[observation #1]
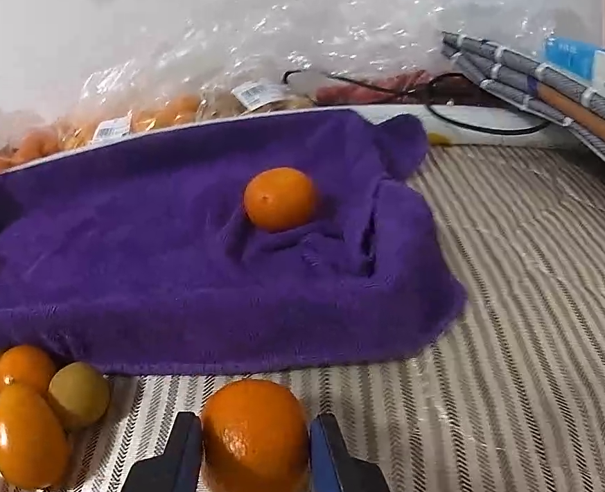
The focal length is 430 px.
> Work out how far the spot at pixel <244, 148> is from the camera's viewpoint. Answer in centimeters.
Maybe 32.2 cm.
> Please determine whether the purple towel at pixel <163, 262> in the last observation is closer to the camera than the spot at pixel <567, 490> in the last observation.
No.
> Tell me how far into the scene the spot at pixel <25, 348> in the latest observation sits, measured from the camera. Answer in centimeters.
15.8 cm.
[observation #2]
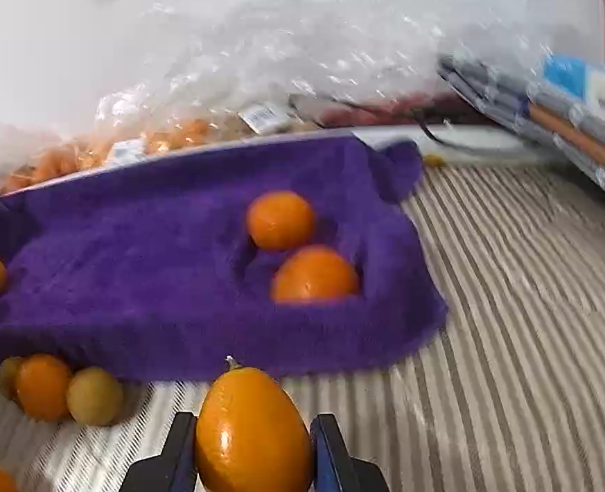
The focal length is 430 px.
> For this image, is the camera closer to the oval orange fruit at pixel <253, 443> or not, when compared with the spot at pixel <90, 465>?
Yes.
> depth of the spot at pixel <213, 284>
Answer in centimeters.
Roughly 24.2 cm from the viewpoint.
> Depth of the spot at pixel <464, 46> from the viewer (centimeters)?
It's roughly 41.2 cm from the lens.
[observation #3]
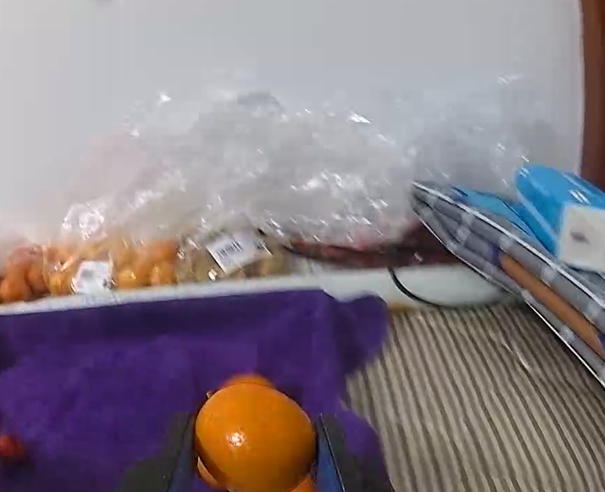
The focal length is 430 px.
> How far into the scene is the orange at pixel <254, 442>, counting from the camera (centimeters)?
Somewhere near 9.4 cm.
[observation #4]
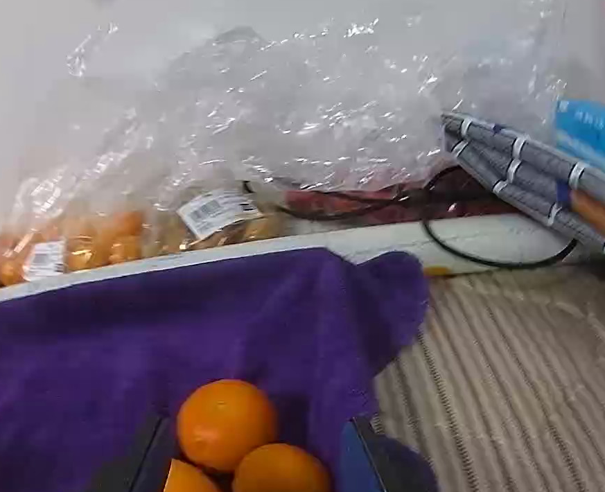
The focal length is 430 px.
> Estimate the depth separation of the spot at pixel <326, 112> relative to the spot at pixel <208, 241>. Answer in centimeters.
Depth difference is 5.0 cm.
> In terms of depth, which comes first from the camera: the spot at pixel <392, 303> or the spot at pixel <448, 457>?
I'd say the spot at pixel <448, 457>.
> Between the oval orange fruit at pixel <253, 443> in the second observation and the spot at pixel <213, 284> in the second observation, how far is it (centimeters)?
About 15.7 cm.
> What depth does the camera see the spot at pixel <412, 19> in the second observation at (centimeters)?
It's 39.6 cm away.
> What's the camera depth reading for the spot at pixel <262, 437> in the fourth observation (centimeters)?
Estimated at 14.8 cm.
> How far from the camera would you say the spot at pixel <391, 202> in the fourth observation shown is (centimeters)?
28.8 cm from the camera.
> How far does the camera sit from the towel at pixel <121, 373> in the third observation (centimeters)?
I'd say 30.7 cm.
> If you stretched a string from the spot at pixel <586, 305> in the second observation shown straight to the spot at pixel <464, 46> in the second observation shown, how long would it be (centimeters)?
Around 33.0 cm, point to point.
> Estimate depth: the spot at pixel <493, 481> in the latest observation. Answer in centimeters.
Looks like 14.0 cm.
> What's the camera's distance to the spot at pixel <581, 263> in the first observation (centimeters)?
The camera is 20.4 cm from the spot at pixel <581, 263> in the first observation.
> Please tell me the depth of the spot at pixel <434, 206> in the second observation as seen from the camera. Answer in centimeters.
I'd estimate 30.0 cm.
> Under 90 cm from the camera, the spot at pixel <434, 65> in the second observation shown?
Yes.
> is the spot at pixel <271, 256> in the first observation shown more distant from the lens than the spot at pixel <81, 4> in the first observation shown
No.
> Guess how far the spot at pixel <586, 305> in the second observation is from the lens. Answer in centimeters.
The camera is 19.9 cm from the spot at pixel <586, 305> in the second observation.
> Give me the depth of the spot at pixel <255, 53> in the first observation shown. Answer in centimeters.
It's roughly 40.5 cm from the lens.
